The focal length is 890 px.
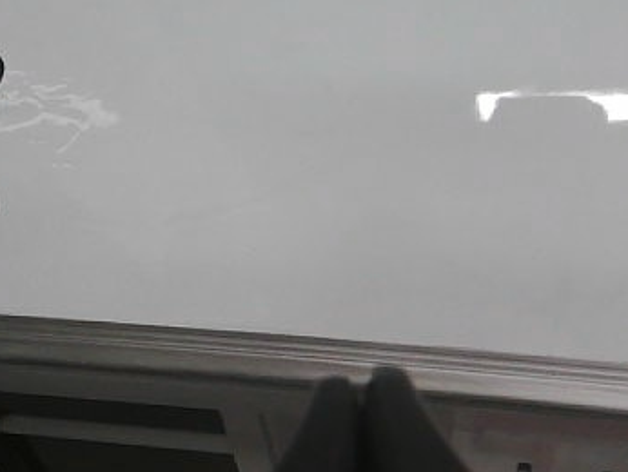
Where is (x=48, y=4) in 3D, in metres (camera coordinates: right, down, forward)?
(-0.108, -0.095, 0.367)

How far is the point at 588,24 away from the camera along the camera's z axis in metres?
0.312

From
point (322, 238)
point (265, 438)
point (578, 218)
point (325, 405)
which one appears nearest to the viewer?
point (325, 405)

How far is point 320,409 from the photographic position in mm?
102

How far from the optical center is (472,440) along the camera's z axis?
1.432 ft

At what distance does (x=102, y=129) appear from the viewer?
370mm

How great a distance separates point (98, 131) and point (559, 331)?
20.1 cm

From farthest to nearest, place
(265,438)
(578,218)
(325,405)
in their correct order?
1. (265,438)
2. (578,218)
3. (325,405)

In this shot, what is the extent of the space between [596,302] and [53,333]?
225 mm

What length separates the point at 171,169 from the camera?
36.4cm

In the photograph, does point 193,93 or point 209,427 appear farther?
point 209,427

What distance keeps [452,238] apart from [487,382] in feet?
0.186

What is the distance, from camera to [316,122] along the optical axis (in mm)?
345

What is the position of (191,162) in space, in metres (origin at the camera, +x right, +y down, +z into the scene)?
(-0.049, -0.030, 0.362)

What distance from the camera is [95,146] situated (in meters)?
0.372

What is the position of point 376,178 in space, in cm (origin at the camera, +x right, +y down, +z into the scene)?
(2.4, -2.2, 34.2)

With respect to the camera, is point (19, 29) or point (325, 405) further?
point (19, 29)

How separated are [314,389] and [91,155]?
0.436ft

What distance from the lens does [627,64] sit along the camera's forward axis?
0.311 metres

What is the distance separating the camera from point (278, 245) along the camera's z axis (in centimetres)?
35.7

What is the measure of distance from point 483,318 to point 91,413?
0.791 ft

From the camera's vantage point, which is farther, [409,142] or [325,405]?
[409,142]

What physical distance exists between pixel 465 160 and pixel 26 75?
0.186 m
